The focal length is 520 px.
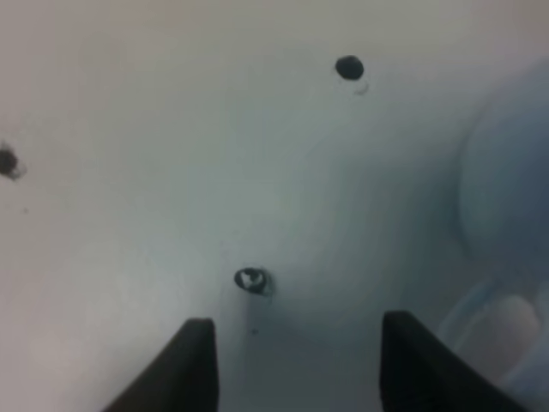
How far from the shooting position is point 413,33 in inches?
6.60

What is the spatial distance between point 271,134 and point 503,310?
0.09m

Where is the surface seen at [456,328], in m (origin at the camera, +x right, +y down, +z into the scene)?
(0.055, 0.037, 0.161)

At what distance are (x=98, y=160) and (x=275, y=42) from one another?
6.6 centimetres

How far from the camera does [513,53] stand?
0.552 feet

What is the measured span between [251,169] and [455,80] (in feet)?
0.23

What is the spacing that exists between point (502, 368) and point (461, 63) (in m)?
0.10

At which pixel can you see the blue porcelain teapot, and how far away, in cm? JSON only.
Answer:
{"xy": [508, 197], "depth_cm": 16.4}

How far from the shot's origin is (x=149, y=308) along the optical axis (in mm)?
157

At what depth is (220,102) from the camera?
0.534ft

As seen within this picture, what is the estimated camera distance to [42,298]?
155mm

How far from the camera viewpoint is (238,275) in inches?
6.26

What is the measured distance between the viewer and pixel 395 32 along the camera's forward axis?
0.17 meters

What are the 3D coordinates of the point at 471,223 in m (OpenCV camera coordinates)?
(0.060, 0.005, 0.163)

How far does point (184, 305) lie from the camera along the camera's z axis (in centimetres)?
15.8
